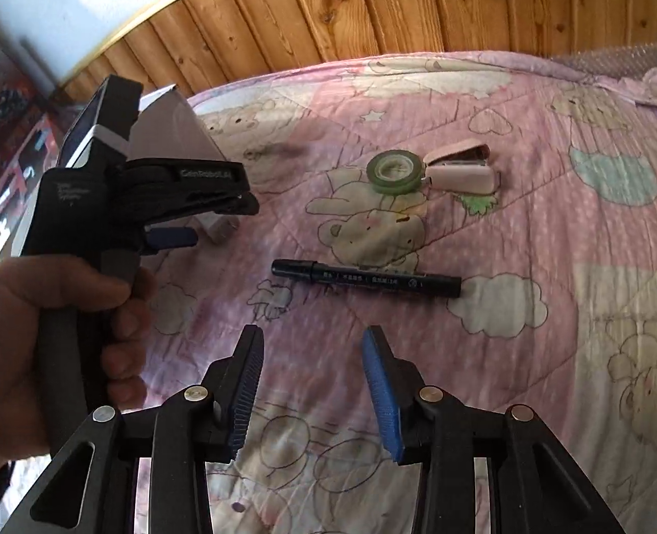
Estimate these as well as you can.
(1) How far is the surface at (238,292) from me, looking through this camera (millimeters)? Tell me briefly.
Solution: Depth: 242 mm.
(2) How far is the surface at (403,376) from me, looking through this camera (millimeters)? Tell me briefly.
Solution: Depth: 94 mm.
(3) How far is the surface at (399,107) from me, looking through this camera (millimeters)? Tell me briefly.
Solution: Depth: 313 mm.
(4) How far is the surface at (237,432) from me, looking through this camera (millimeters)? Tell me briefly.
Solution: Depth: 71 mm.
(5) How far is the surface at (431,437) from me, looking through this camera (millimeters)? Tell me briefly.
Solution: Depth: 68 mm.
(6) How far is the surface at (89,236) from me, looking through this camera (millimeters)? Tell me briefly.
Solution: Depth: 104 mm.
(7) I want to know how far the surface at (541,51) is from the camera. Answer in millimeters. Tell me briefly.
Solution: Close to 267 mm.
